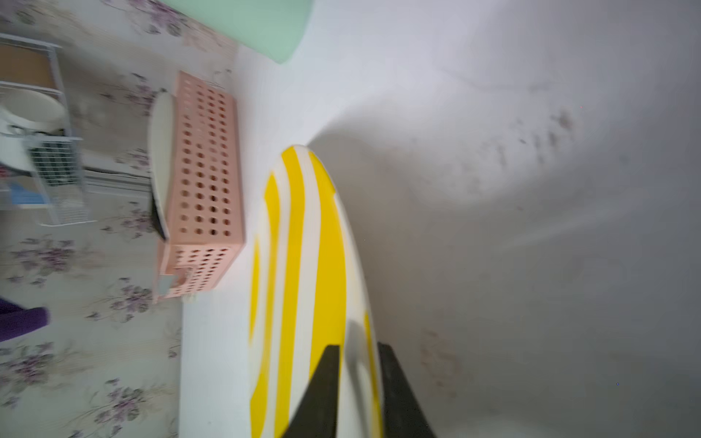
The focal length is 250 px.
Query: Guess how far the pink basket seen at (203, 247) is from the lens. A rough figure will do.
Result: About 11 inches.
